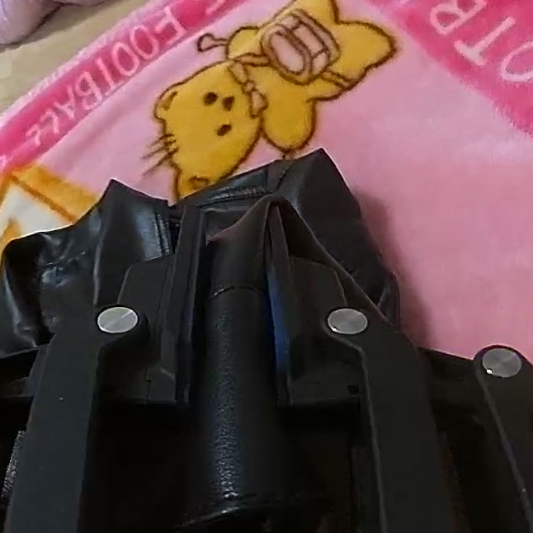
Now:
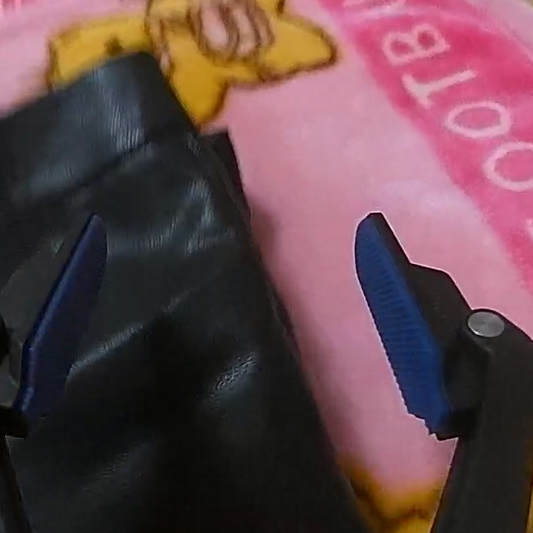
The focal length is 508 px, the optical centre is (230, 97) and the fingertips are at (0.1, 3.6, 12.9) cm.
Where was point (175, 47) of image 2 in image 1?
[261, 81]
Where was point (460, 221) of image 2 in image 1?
[529, 158]
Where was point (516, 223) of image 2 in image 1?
out of view
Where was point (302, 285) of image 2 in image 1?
[412, 253]
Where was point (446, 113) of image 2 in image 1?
[499, 65]
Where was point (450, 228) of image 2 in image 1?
[521, 167]
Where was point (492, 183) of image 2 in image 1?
out of view
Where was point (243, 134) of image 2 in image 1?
[339, 142]
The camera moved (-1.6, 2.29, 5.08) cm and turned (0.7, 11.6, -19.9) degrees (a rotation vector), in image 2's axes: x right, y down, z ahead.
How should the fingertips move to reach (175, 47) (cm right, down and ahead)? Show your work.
Same point in image 1: (261, 81)
Lens distortion: small
Corrected for the turn = (261, 81) rotated by (-0.7, -11.6, 19.9) degrees = (162, 81)
Parallax in y = 81 - 47 = 34 px
Pixels from centre = 81 - 97 = -16 px
Depth = (focal length * move down - pixels from centre * move ahead) / parallax = (508 * 2.29 - (-16) * 5.08) / 34 = (1163.32 - (-81.28)) / 34 = 1244.6 / 34 = 36.6 cm
Right of the camera = (x - centre x) * depth / focal length = (175 - 230) * 36.6 / 508 = -4.0 cm
Down from the camera = (y - centre y) * depth / focal length = (47 - 97) * 36.6 / 508 = -3.6 cm
Offset = (right, down, depth) - fingertips = (-4.0, -3.6, 36.6) - (0.1, 3.6, 12.9) = (-4.1, -7.2, 23.7) cm
Between the fingers? no
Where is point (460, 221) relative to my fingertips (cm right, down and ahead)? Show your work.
Same point in image 1: (529, 158)
Lens distortion: too large to triangulate
Depth ≈ 21.1 cm
Right of the camera ≈ 10.6 cm
Down from the camera ≈ 5.7 cm
Offset = (right, down, depth) - fingertips = (10.6, 5.7, 21.1) - (0.1, 3.6, 12.9) = (10.5, 2.1, 8.2) cm
Between the fingers? no
